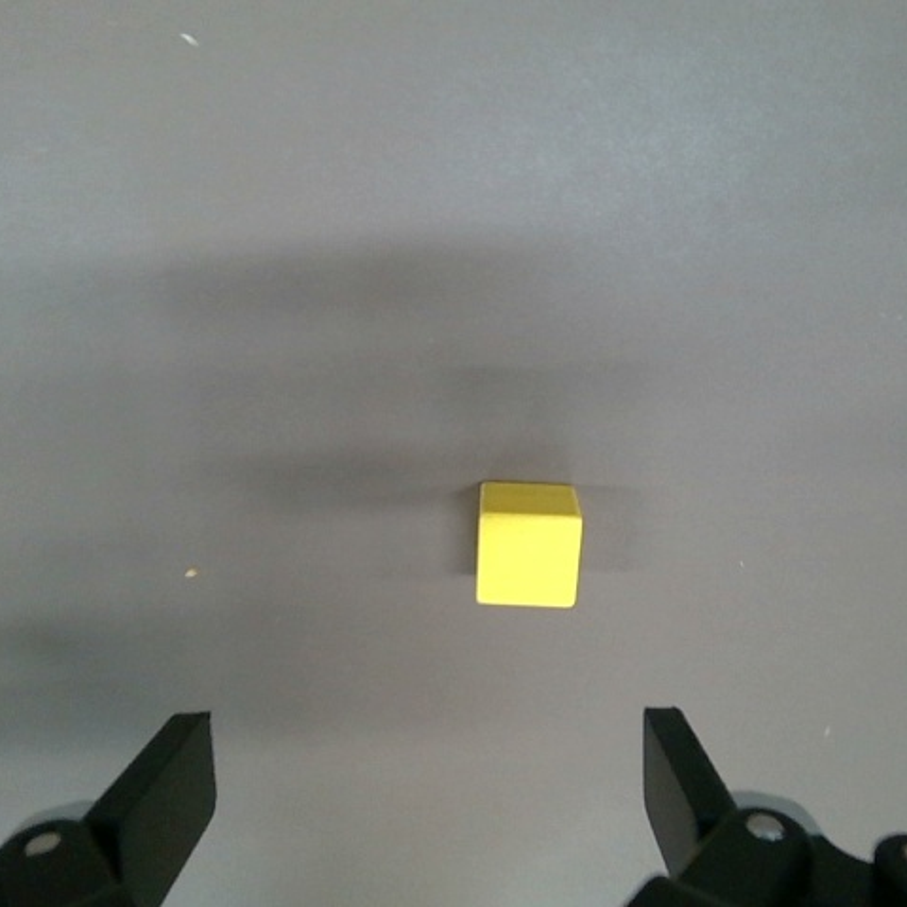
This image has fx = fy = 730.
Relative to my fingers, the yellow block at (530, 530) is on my right.
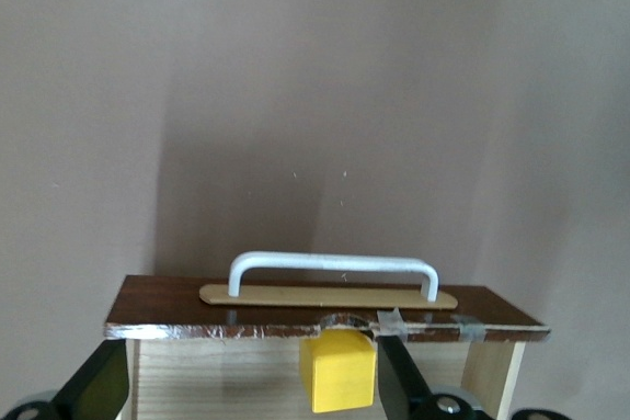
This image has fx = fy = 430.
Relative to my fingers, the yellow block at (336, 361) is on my right.
